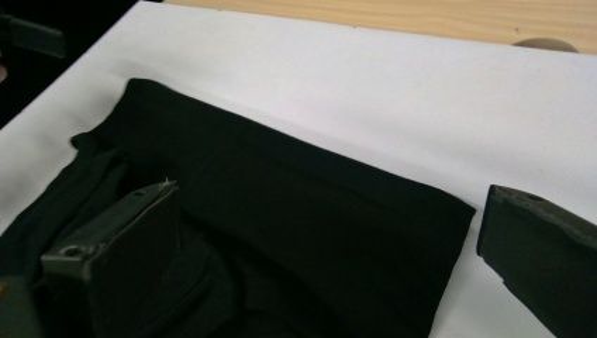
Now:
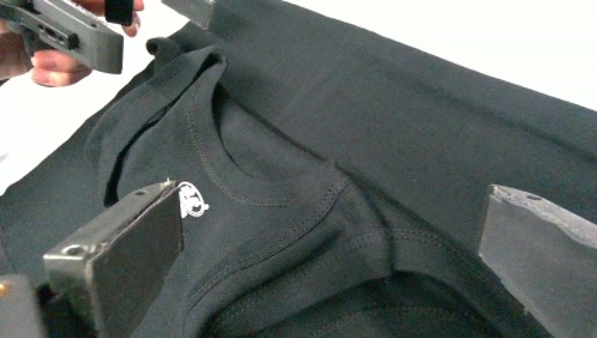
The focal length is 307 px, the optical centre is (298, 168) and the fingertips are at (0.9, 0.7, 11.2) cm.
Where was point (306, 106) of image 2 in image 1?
[199, 185]
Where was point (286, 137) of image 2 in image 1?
[185, 212]
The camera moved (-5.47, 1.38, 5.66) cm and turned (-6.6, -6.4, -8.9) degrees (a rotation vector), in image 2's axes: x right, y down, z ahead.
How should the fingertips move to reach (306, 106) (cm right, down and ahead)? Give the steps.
Same point in image 1: (199, 185)
Lens distortion: small
With the camera's turn undone = (199, 185) rotated by (6.6, 6.4, 8.9) degrees = (237, 137)
Parallax in x = 237 - 306 = -69 px
Pixels from centre = 237 - 298 = -61 px
Depth = (focal length × move right - pixels from centre × move ahead) / parallax = (307 × (-5.47) - (-61) × 5.66) / (-69) = (-1679.29 - (-345.26)) / (-69) = -1334.03 / (-69) = 19.3 cm
Right of the camera = (x - centre x) × depth / focal length = (306 - 298) × 19.3 / 307 = 0.5 cm
Down from the camera = (y - centre y) × depth / focal length = (106 - 168) × 19.3 / 307 = -3.9 cm
From the fingertips = (right, down, depth) - fingertips = (0.5, -3.9, 19.3) - (0.9, 0.7, 11.2) = (-0.4, -4.6, 8.1) cm
Would closing now pinch that exact spot? no
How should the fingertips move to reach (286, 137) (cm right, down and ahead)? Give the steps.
Same point in image 1: (185, 212)
Lens distortion: small
With the camera's turn undone = (185, 212) rotated by (6.6, 6.4, 8.9) degrees = (221, 161)
Parallax in x = 221 - 286 = -65 px
Pixels from centre = 221 - 298 = -77 px
Depth = (focal length × move right - pixels from centre × move ahead) / parallax = (307 × (-5.47) - (-77) × 5.66) / (-65) = (-1679.29 - (-435.82)) / (-65) = -1243.47 / (-65) = 19.1 cm
Right of the camera = (x - centre x) × depth / focal length = (286 - 298) × 19.1 / 307 = -0.7 cm
Down from the camera = (y - centre y) × depth / focal length = (137 - 168) × 19.1 / 307 = -1.9 cm
From the fingertips = (right, down, depth) - fingertips = (-0.7, -1.9, 19.1) - (0.9, 0.7, 11.2) = (-1.6, -2.6, 7.9) cm
Would closing now pinch that exact spot? no
